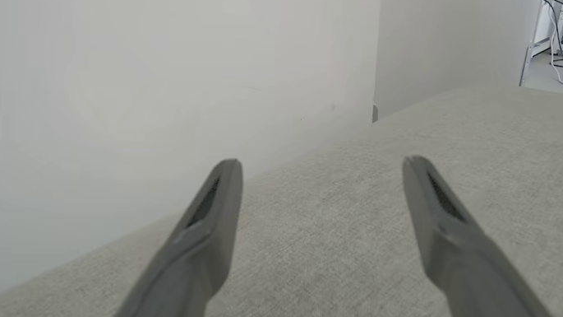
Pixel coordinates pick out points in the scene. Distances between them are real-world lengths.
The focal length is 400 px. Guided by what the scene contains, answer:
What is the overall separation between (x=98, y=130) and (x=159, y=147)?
0.06m

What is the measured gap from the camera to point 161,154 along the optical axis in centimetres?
42.7

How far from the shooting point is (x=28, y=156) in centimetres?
34.9

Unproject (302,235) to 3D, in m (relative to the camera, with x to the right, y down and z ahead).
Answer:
(0.013, 0.044, 0.240)

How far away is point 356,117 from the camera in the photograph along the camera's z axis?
2.036ft

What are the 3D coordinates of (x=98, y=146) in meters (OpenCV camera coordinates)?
(-0.162, -0.012, 0.382)

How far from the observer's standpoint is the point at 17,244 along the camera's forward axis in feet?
1.21

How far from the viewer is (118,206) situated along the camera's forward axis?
1.362ft

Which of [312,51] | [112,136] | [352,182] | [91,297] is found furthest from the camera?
[312,51]

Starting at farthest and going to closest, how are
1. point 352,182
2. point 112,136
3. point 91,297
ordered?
point 112,136
point 352,182
point 91,297

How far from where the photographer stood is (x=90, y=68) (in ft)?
1.16

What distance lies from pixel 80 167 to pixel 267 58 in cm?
22.0

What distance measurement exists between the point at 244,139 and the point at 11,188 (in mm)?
226

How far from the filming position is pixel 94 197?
0.40 meters

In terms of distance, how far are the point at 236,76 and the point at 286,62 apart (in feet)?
0.24

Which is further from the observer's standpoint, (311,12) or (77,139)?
(311,12)

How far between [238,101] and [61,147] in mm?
179

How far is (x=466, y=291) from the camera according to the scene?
71 millimetres

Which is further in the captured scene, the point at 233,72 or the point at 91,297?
the point at 233,72

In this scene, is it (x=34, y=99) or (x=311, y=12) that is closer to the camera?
(x=34, y=99)

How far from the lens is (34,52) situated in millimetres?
323

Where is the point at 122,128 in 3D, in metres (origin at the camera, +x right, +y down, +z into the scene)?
(-0.145, -0.028, 0.391)

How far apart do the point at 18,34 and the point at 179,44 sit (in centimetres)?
13.0
